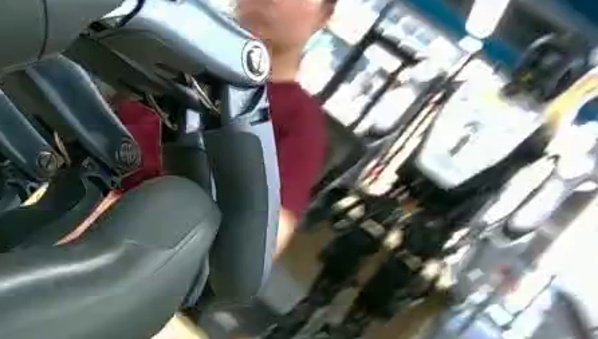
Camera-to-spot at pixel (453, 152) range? 6.0 feet
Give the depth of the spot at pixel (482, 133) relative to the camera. 6.0 feet
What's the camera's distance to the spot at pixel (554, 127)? 6.0 feet
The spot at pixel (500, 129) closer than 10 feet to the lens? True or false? true
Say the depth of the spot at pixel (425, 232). 6.2 feet
